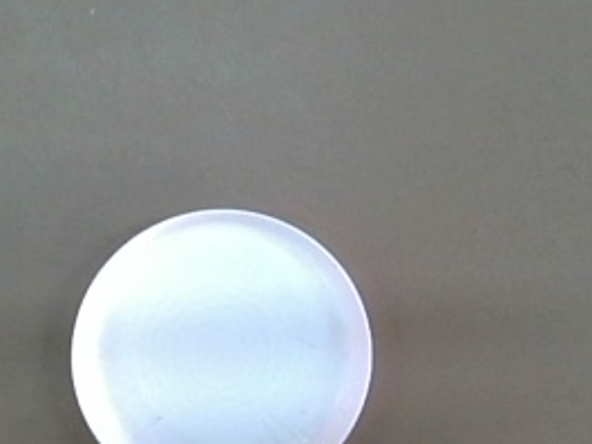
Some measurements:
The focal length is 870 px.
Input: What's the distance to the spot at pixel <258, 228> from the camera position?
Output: Measured from the camera, the spot at pixel <258, 228> is 0.528 metres away.
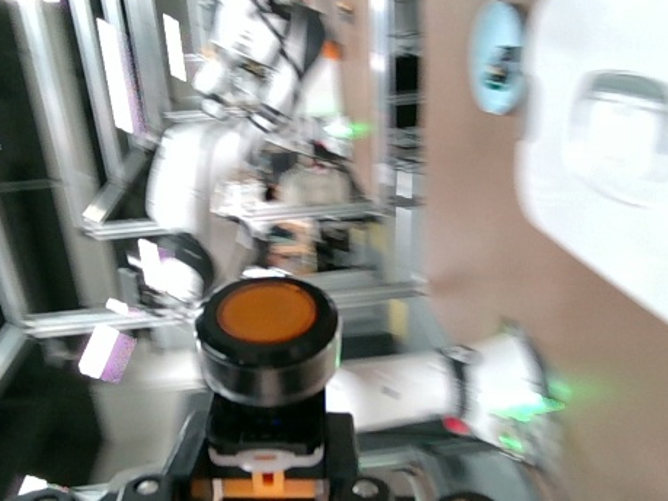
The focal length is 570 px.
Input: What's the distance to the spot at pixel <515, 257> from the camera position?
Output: Measured from the camera, the spot at pixel <515, 257> is 1.031 metres away.
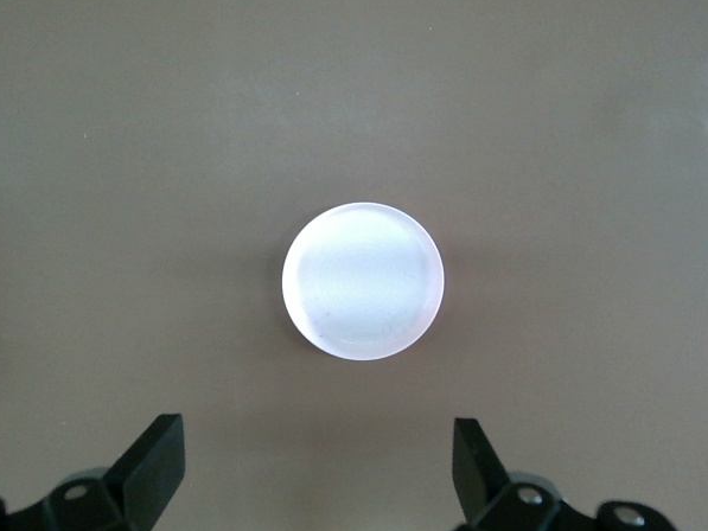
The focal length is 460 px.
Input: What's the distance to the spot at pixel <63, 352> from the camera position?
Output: Measured from the camera, the spot at pixel <63, 352> is 0.546 metres away.
